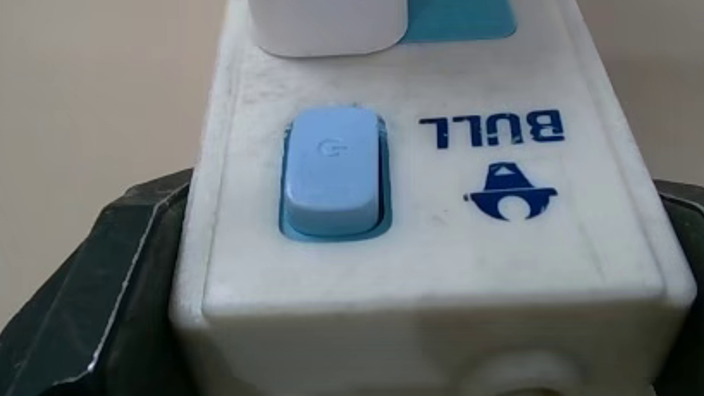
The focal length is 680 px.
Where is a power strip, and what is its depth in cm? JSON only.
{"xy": [522, 267], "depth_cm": 6.9}
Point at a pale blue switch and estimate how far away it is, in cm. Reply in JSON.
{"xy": [334, 147], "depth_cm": 7.8}
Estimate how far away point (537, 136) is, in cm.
8.2
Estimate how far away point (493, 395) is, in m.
0.077
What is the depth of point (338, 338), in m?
0.070
